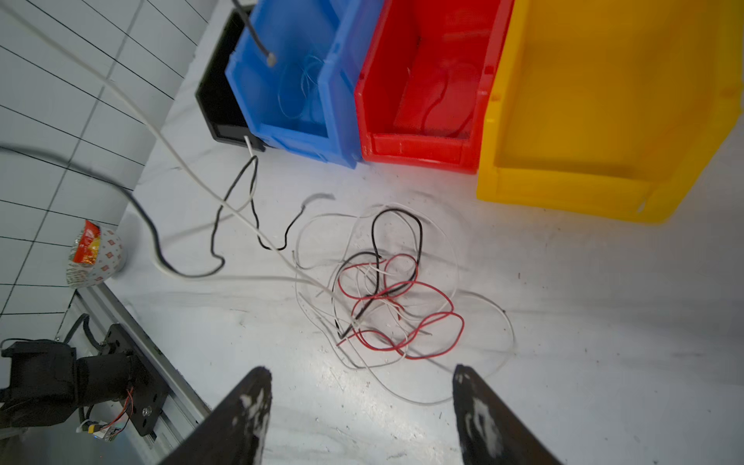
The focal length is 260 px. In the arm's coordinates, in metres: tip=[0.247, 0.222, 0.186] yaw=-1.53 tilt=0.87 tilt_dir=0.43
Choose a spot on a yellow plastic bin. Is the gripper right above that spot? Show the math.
Yellow plastic bin: at (613, 110)
Spot straight below the gripper: (436, 348)
Error right in the image: about 0.167 m
Error up in the image: about 0.184 m
Image right, in the arm's axes = (cos(yaw), sin(yaw)) = (cos(-1.53), sin(-1.53)) = (0.041, -0.999)
Image up, in the arm's axes = (-sin(yaw), cos(yaw)) = (0.999, 0.041)
Move = error right * image right + error up * image up = 0.167 * (0.041, -0.999) + 0.184 * (0.999, 0.041) = (0.191, -0.159) m
New position = tip + move = (0.247, 0.222) + (0.191, -0.159) = (0.438, 0.063) m
Distance to move = sqrt(0.191^2 + (-0.159)^2) = 0.249 m
Lined up (within 0.02 m)? 0.249 >= 0.02, so no
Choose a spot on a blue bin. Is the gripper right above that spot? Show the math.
Blue bin: at (295, 99)
Spot straight below the gripper: (436, 348)
Error right in the image: about -0.165 m
Error up in the image: about 0.301 m
Image right, in the arm's axes = (cos(yaw), sin(yaw)) = (cos(-1.53), sin(-1.53)) = (0.041, -0.999)
Image up, in the arm's axes = (-sin(yaw), cos(yaw)) = (0.999, 0.041)
Move = error right * image right + error up * image up = -0.165 * (0.041, -0.999) + 0.301 * (0.999, 0.041) = (0.294, 0.177) m
New position = tip + move = (0.247, 0.222) + (0.294, 0.177) = (0.541, 0.399) m
Distance to move = sqrt(0.294^2 + 0.177^2) = 0.343 m
Lined up (within 0.02 m)? 0.343 >= 0.02, so no
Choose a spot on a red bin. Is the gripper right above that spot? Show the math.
Red bin: at (424, 83)
Spot straight below the gripper: (436, 348)
Error right in the image: about 0.011 m (as if seen from straight overhead; perspective puts the point's pixel left of the landing spot)
Error up in the image: about 0.275 m
Image right, in the arm's axes = (cos(yaw), sin(yaw)) = (cos(-1.53), sin(-1.53)) = (0.041, -0.999)
Image up, in the arm's axes = (-sin(yaw), cos(yaw)) = (0.999, 0.041)
Move = error right * image right + error up * image up = 0.011 * (0.041, -0.999) + 0.275 * (0.999, 0.041) = (0.275, 0.000) m
New position = tip + move = (0.247, 0.222) + (0.275, 0.000) = (0.522, 0.222) m
Distance to move = sqrt(0.275^2 + 0.000^2) = 0.275 m
Lined up (within 0.02 m)? 0.275 >= 0.02, so no
